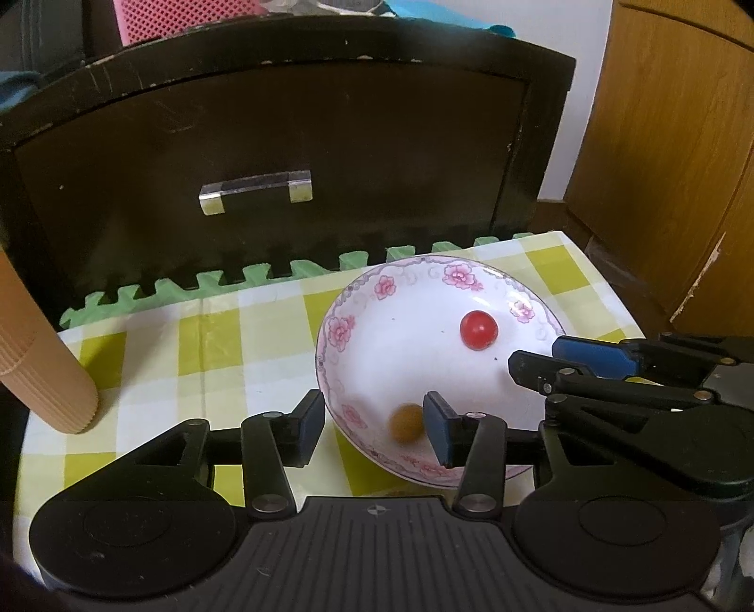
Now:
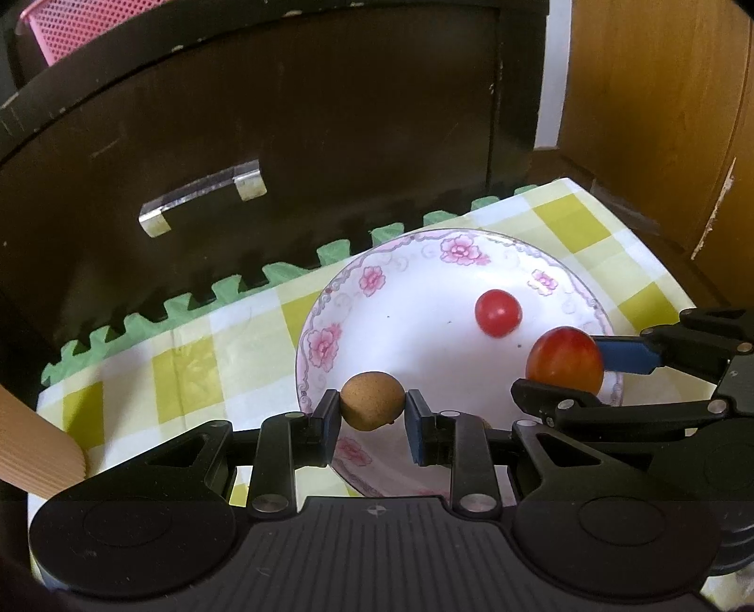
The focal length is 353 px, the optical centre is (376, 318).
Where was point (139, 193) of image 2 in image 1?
[198, 173]
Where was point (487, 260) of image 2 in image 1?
[480, 287]
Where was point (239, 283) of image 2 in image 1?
[268, 271]
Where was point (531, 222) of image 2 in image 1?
[522, 263]
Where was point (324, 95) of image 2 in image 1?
[375, 128]
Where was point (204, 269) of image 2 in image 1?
[235, 252]
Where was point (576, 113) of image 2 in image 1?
[586, 171]
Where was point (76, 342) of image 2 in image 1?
[102, 294]
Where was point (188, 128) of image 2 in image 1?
[258, 130]
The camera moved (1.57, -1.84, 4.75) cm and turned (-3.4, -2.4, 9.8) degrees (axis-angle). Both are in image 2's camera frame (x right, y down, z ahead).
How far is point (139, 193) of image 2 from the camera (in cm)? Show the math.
In image 1: (198, 173)
Lens distortion: too large to triangulate
Depth by eye: about 19.3 cm
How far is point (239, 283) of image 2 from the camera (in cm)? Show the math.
In image 1: (268, 271)
Lens distortion: too large to triangulate
Depth by eye: about 27.0 cm
